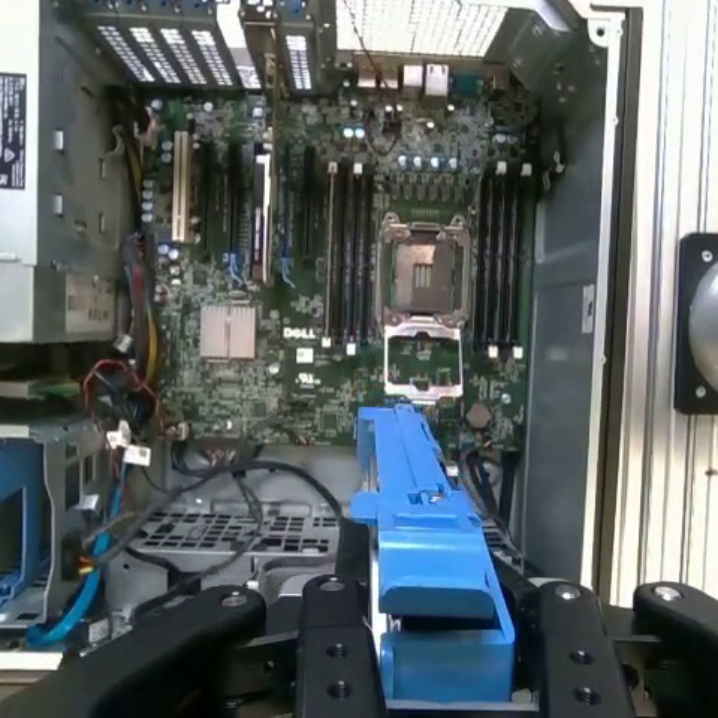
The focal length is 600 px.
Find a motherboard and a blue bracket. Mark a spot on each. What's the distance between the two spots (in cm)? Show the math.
Motherboard: pixel (340, 238), depth: about 49.1 cm
Blue bracket: pixel (437, 572), depth: about 11.0 cm
Gap in the image plane: about 14.8 cm
Depth gap = 49.1 - 11.0 = 38.1 cm
Straight-line distance = sqrt(gap in the image plane^2 + depth gap^2) = sqrt(14.8^2 + 38.1^2) = 40.9 cm
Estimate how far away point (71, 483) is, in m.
0.392
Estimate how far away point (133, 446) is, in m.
0.450
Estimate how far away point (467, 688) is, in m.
0.104
